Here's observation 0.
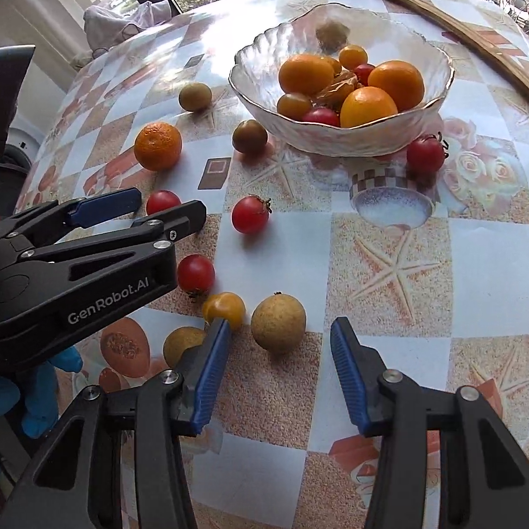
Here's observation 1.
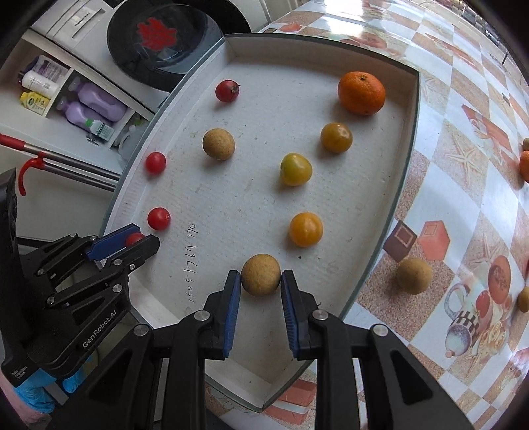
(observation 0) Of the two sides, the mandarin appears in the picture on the left.
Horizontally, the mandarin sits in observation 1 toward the right.
